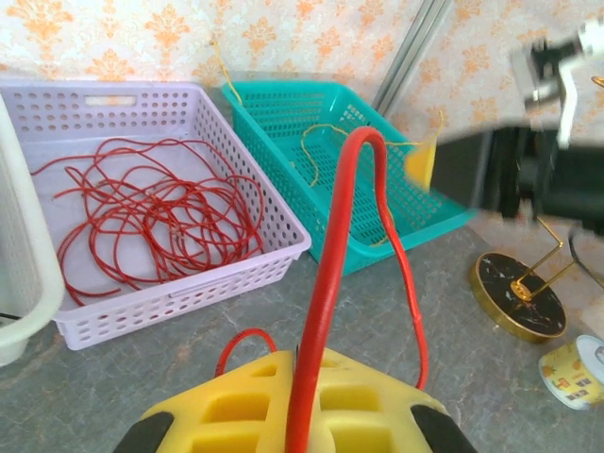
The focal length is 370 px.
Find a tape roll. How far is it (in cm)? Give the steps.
Location: (576, 370)
Endpoints: (571, 342), (571, 408)
Apparent size = 408 - 342 = 66 px
Physical size ≈ 8.4 cm
Distance from the camera = focal length · physical size / apparent size = 370 · 8.4 / 66 = 47.1 cm
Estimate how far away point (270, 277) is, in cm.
43.7
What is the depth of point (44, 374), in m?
0.32
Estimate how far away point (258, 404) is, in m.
0.07
